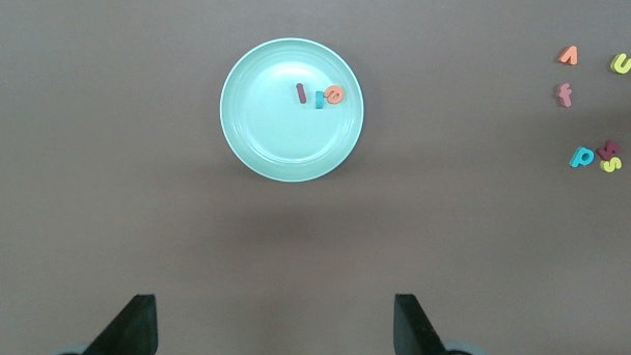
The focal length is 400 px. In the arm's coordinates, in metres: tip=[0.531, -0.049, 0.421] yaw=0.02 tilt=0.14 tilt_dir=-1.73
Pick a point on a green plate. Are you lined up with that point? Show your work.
Green plate: at (291, 140)
Going straight down, the gripper lands at: (302, 128)
Error right in the image ≈ -0.016 m
Error up in the image ≈ -0.017 m
Image right, in the arm's axes = (cos(yaw), sin(yaw)) = (cos(0.02), sin(0.02)) = (1.000, 0.020)
Image up, in the arm's axes = (-sin(yaw), cos(yaw)) = (-0.020, 1.000)
Move = error right × image right + error up × image up = -0.016 × (1.000, 0.020) + (-0.017) × (-0.020, 1.000) = (-0.016, -0.017) m
Goal = tip + move = (0.531, -0.049) + (-0.016, -0.017) = (0.515, -0.066) m
Distance to move = √((-0.016)² + (-0.017)²) = 0.023 m
Lined up (within 0.02 m)? 0.023 ≥ 0.02, so no
